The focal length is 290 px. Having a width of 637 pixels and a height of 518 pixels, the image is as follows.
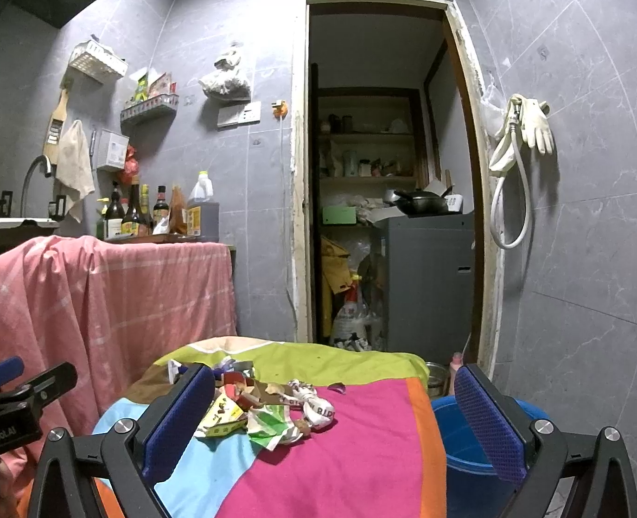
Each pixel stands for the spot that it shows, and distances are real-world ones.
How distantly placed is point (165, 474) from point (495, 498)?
1.577ft

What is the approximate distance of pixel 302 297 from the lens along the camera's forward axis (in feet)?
3.202

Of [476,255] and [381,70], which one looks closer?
[476,255]

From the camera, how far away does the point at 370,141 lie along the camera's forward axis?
7.178 ft

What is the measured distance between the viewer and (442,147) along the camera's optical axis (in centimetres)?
179.1

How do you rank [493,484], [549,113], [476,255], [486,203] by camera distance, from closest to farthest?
1. [493,484]
2. [549,113]
3. [486,203]
4. [476,255]

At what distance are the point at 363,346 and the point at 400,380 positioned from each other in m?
1.357

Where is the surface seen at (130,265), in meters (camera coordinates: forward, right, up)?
(0.438, -0.343, -0.006)

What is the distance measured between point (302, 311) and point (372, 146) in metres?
1.714

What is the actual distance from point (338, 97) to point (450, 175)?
1.201m

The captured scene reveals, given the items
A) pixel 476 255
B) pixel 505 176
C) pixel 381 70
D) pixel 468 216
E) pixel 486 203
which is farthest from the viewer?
pixel 381 70

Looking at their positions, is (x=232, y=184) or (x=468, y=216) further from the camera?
(x=468, y=216)

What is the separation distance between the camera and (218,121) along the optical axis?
959mm

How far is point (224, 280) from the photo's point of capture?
84.8 centimetres

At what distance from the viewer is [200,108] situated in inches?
38.29

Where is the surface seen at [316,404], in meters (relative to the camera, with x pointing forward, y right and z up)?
(0.309, -0.003, -0.173)

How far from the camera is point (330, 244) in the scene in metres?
1.907

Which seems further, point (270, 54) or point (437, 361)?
point (437, 361)

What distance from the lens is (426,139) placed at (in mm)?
2020

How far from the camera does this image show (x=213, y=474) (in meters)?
0.205

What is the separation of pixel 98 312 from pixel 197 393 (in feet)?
1.267

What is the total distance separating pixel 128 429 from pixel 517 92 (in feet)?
4.134

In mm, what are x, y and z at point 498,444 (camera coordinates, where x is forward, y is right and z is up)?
(62, 56, -57)
